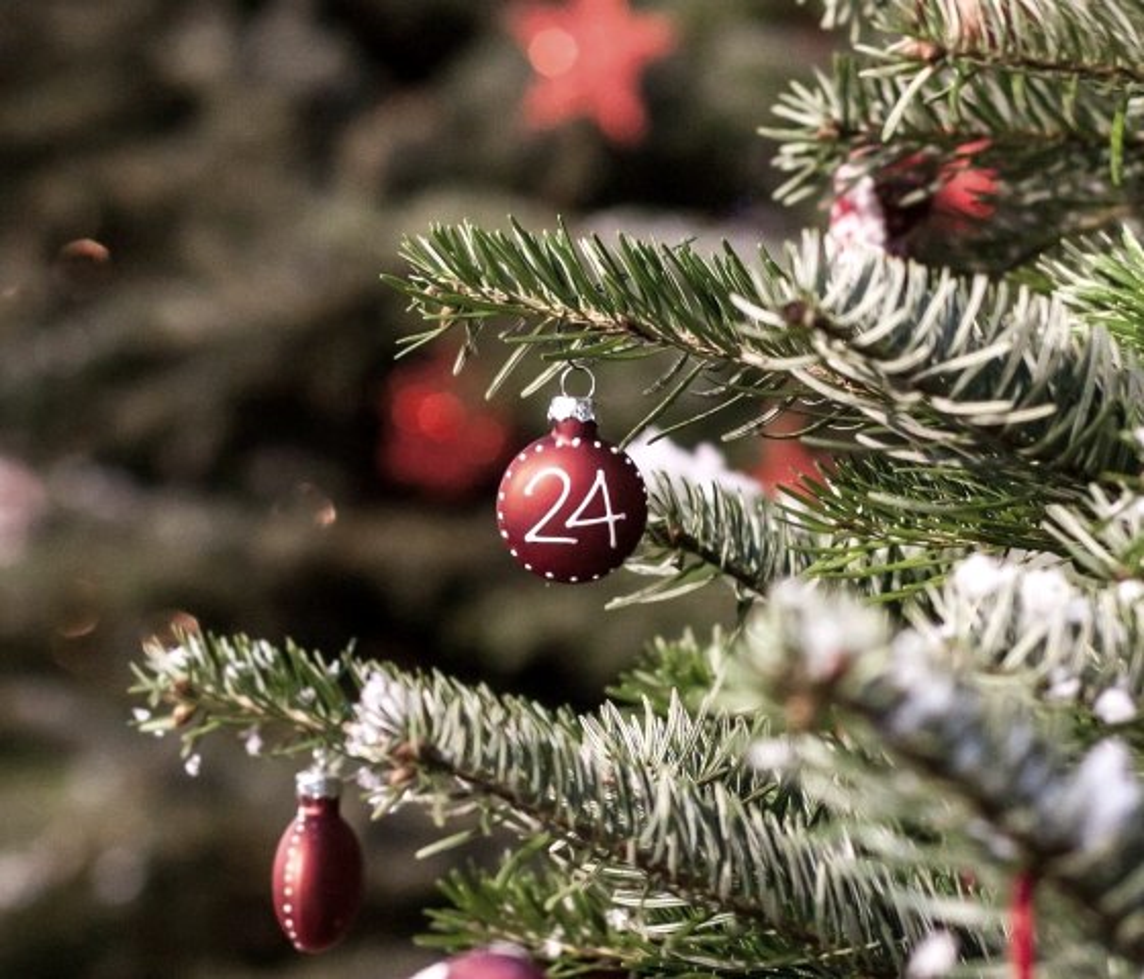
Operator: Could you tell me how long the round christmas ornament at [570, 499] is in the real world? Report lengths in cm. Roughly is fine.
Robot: I'd say 6 cm.
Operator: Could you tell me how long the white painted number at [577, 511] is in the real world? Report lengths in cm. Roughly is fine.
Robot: I'd say 3 cm.
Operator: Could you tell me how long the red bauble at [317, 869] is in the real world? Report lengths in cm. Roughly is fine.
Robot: I'd say 6 cm.
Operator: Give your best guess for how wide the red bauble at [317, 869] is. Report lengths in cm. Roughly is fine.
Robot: Just about 3 cm.
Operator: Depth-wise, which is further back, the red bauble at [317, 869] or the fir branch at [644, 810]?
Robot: Looks like the red bauble.
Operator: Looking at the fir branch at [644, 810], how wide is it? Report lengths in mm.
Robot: 49 mm, roughly.
